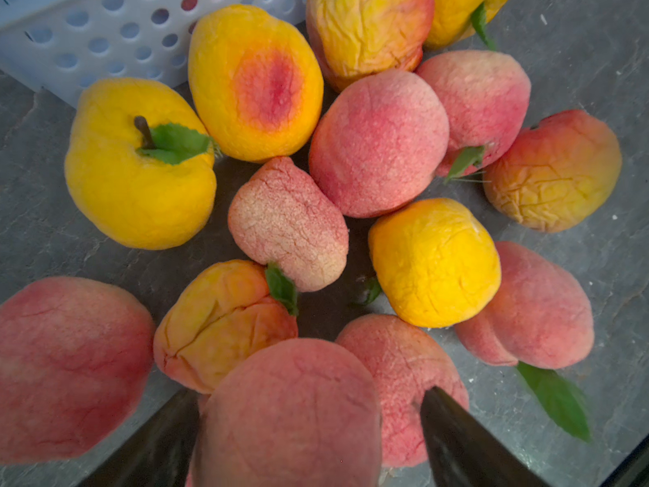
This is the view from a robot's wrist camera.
tool tip to the basket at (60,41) along axis:
6.6 cm
end effector lateral offset to the basket:
9.6 cm to the left
the basket up/down from approach axis (gripper frame):
10.5 cm up
the orange-pink peach at (533,325) horizontal side vs hand:
Right
lateral move to align with the leaf at (561,397):
12.8 cm to the right
the leaf at (561,397) approach-axis distance ahead of gripper:
2.9 cm
